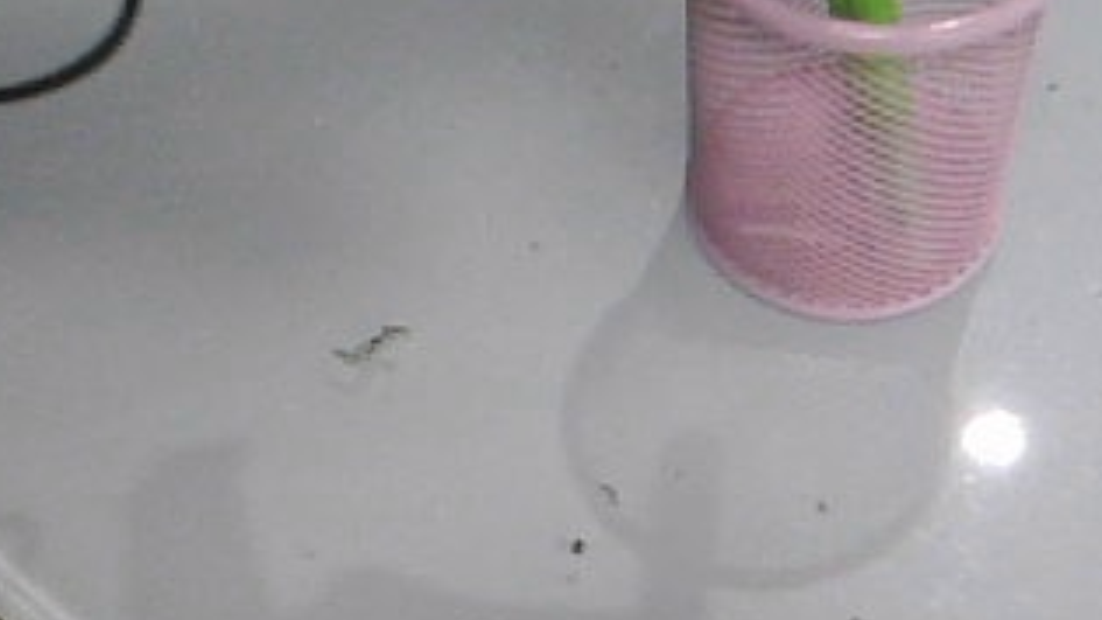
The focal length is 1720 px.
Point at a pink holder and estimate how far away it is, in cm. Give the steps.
Pixel: (848, 141)
Edge pixels: (690, 48), (1042, 15)
Size in the image = sqrt((1042 - 690)^2 + (48 - 15)^2) = 354 px
Real size ≈ 7.4 cm
Depth = focal length * real size / size in the image = 1720 * 7.4 / 354 = 36.0 cm
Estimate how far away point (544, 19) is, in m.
0.466
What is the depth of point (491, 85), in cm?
45.4
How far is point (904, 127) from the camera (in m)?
0.364
